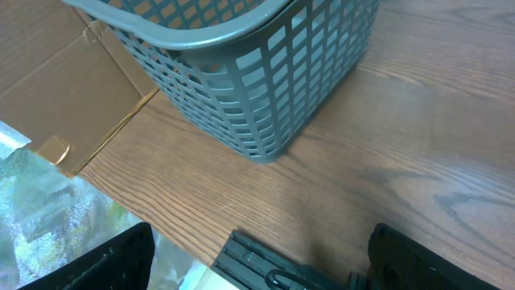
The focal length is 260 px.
what's the in-plane offset to the basket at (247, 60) from the tool tip's line
[A] left by 10 millimetres, down by 37 millimetres
[B] left by 10 millimetres, up by 37 millimetres
B
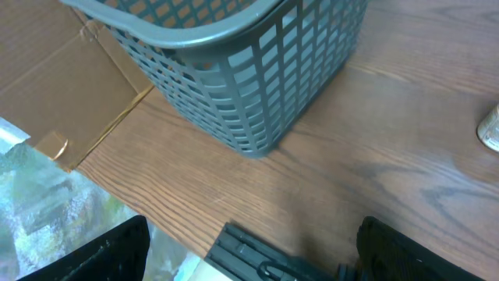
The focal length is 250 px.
what's the in-plane offset to the basket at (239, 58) from the tool tip's line
[A] left by 10 millimetres, down by 37 millimetres
[B] left by 10 millimetres, up by 37 millimetres
B
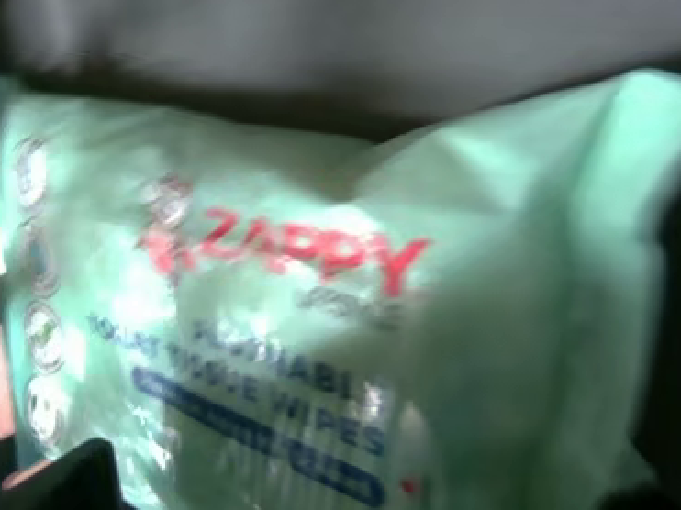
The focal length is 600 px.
what's the in-plane offset to the pale green crinkly plastic packet from the tool tip's line
[A] right by 2 millimetres, down by 34 millimetres
[B] right by 2 millimetres, up by 34 millimetres
B
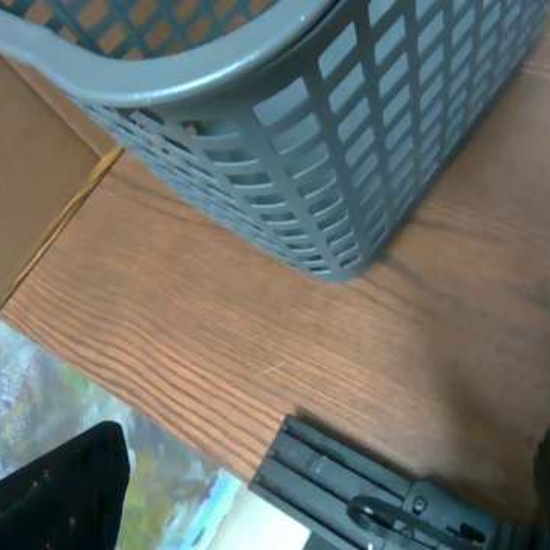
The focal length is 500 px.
what's the in-plane offset to the basket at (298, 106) from the tool tip's line
[A] left by 12 millimetres, down by 44 millimetres
[B] left by 12 millimetres, up by 44 millimetres
B
